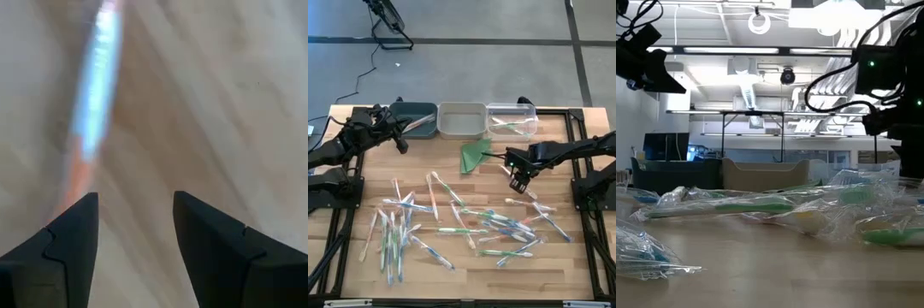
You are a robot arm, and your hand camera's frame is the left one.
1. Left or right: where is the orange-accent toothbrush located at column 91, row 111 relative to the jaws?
left
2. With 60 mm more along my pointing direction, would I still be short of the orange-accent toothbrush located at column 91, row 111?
nope
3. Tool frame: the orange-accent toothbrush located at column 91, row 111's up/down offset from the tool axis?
30 mm up
